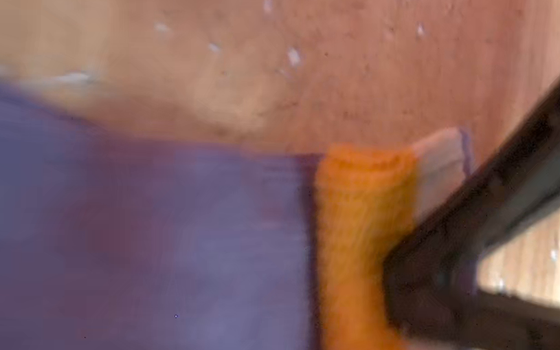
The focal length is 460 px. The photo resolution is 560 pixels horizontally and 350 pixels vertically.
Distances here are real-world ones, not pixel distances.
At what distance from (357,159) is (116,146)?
4.7 cm

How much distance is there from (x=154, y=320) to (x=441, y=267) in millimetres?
58

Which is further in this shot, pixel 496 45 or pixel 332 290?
pixel 496 45

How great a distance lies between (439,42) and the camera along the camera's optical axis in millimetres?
121

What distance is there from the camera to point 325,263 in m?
0.102

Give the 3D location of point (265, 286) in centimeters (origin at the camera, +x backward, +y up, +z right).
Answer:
(-10.3, -2.3, -0.2)

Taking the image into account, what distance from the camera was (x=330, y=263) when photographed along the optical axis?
3.97 inches

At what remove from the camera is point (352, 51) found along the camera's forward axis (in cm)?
11.6

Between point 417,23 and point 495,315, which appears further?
point 417,23

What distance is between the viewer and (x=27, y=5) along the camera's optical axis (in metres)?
0.103

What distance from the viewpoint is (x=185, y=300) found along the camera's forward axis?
3.92 inches

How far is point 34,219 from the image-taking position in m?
0.097

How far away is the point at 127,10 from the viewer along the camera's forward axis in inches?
4.20

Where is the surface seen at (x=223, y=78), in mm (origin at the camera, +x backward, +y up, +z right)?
(-109, 18, -10)

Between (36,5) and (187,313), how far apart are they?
0.059m

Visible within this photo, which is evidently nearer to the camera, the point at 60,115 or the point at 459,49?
the point at 60,115

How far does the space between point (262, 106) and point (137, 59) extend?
2.5cm
